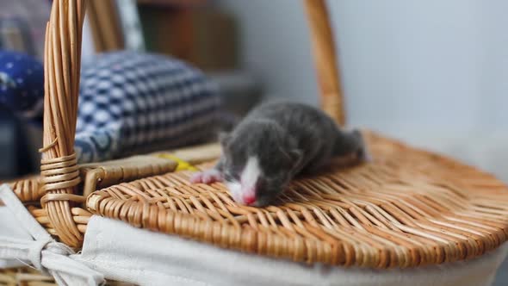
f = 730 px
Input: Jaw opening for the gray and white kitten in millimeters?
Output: 50 mm wide.
